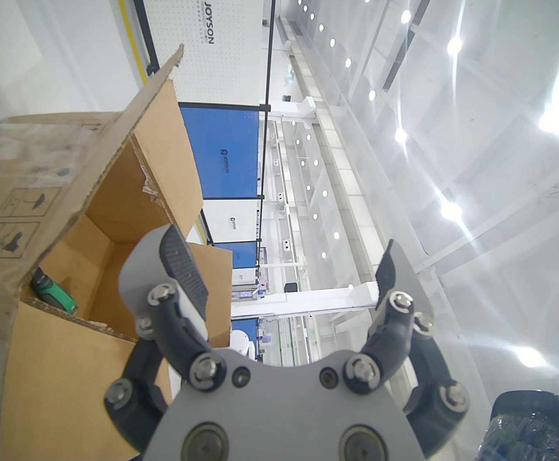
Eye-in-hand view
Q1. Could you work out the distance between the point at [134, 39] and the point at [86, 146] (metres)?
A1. 2.27

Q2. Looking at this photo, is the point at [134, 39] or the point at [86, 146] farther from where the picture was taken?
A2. point at [134, 39]

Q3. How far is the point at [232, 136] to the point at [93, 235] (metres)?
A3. 2.36

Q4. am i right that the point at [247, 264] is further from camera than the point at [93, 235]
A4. yes

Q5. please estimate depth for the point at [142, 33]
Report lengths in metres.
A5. 1.60

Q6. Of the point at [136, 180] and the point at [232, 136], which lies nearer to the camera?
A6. point at [136, 180]

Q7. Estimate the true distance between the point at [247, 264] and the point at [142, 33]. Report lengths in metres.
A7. 4.67

